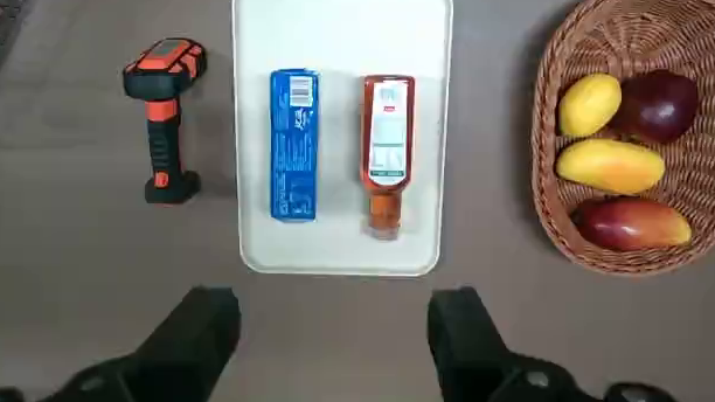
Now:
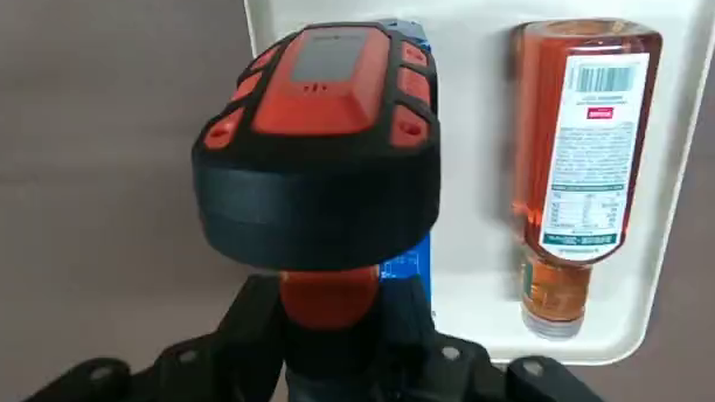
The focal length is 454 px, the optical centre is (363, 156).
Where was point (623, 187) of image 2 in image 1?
[403, 145]
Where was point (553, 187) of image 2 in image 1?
[372, 145]
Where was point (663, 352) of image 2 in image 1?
[454, 271]
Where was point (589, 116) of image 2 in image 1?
[385, 110]
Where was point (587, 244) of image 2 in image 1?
[390, 176]
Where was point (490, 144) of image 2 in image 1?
[352, 135]
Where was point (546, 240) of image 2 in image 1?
[371, 174]
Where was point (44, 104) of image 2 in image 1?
[107, 98]
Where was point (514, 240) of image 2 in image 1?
[367, 193]
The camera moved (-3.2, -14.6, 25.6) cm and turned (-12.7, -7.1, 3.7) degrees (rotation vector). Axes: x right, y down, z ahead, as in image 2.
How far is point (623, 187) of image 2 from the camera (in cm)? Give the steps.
In image 1: (403, 145)
Lens distortion: small
Without the rotation = (403, 145) rotated by (12.7, 7.1, -3.7) degrees = (459, 36)
Parallax in x = 459 - 623 = -164 px
Pixels from centre = 459 - 363 = 96 px
Depth = (focal length * move right - pixels from centre * move ahead) / parallax = (454 * (-3.2) - 96 * 25.6) / (-164) = (-1452.8 - 2457.6) / (-164) = -3910.4 / (-164) = 23.8 cm
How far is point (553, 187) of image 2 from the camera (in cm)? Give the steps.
In image 1: (372, 145)
Lens distortion: small
Without the rotation = (372, 145) rotated by (12.7, 7.1, -3.7) degrees = (426, 39)
Parallax in y = 39 - 187 = -148 px
Pixels from centre = 39 - 156 = -117 px
Depth = (focal length * move down - pixels from centre * move ahead) / parallax = (454 * (-14.6) - (-117) * 25.6) / (-148) = (-6628.4 - (-2995.2)) / (-148) = -3633.2 / (-148) = 24.5 cm
